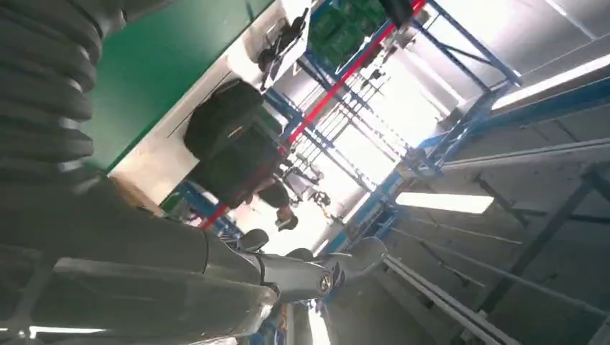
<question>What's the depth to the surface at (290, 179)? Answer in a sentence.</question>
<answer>Seen from the camera, the surface at (290, 179) lies at a depth of 4.07 metres.</answer>
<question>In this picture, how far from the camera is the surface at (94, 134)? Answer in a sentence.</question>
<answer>The camera's distance to the surface at (94, 134) comes out to 0.58 metres.</answer>
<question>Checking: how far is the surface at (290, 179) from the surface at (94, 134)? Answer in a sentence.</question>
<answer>The segment joining the surface at (290, 179) and the surface at (94, 134) has a length of 3.51 metres.</answer>
